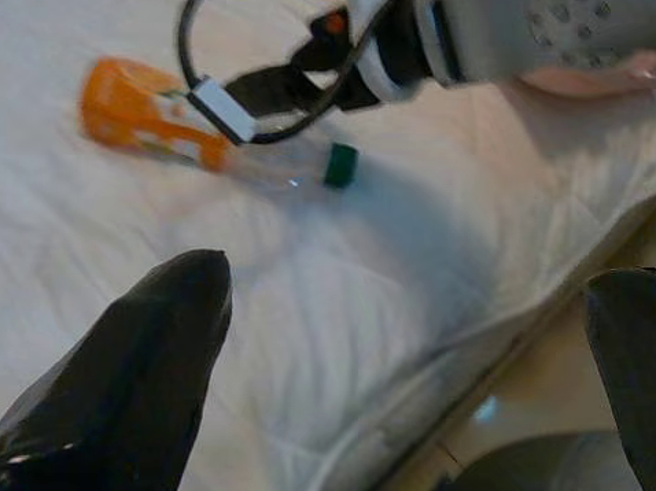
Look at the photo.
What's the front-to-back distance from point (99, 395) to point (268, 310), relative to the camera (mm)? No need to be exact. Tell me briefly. Just about 255 millimetres.
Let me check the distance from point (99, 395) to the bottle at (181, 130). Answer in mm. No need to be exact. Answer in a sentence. The distance is about 309 millimetres.
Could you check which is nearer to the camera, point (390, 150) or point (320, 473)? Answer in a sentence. Pretty sure it's point (320, 473).
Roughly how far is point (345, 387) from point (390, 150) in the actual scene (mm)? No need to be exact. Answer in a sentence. The distance is about 174 millimetres.
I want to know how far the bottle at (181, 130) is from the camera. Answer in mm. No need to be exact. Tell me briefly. Approximately 352 millimetres.
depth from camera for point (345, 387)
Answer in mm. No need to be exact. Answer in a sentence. Its depth is about 329 millimetres.
